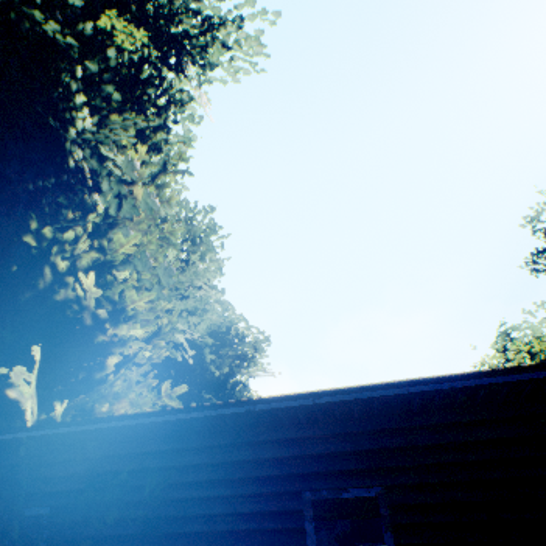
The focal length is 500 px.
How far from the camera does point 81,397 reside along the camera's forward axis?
8.15m

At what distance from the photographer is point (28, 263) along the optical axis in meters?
8.34

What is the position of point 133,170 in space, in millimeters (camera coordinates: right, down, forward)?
(-2981, -2120, 10511)

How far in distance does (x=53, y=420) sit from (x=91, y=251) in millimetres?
3740

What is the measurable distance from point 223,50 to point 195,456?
11089 mm

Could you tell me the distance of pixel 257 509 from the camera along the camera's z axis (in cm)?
644

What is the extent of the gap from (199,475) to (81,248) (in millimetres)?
6109

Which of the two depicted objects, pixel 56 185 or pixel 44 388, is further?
pixel 56 185

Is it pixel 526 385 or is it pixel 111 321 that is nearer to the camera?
pixel 526 385

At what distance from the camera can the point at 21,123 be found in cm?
866

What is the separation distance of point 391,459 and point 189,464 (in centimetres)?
279

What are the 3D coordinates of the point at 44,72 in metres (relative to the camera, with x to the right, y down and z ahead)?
(-4.27, -3.69, 9.24)

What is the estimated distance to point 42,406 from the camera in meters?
8.37

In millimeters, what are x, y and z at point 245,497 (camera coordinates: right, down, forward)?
(-379, 3103, 6561)

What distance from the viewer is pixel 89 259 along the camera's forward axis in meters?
9.88

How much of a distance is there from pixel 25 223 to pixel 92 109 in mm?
2559

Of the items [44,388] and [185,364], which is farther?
[185,364]

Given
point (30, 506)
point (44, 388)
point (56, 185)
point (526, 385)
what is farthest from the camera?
point (56, 185)

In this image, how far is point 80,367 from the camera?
888cm

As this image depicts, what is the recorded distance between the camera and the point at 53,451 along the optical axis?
7.20 meters

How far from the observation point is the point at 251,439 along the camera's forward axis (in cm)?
698

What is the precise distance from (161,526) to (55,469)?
2135 millimetres

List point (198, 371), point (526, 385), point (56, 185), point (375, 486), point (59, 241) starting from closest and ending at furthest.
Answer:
point (526, 385) < point (375, 486) < point (59, 241) < point (56, 185) < point (198, 371)
